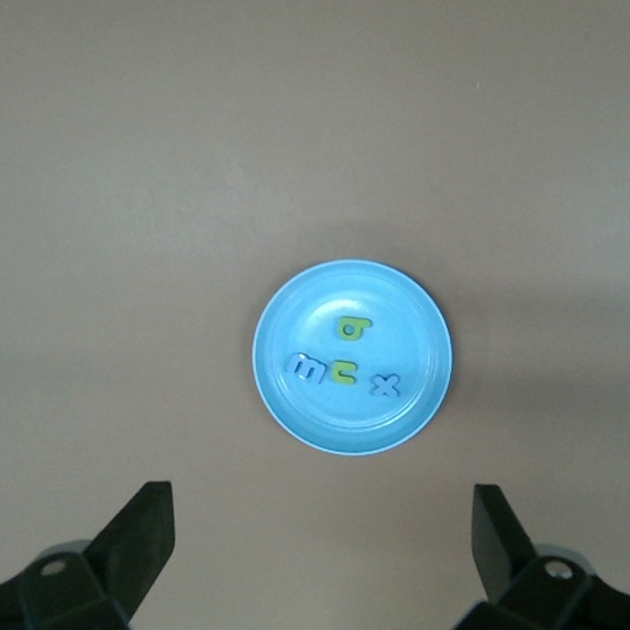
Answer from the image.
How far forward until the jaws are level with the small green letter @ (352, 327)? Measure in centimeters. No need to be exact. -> 37cm
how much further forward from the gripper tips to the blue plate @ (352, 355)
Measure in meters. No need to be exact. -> 0.37m
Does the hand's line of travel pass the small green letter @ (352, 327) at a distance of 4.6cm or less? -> Yes
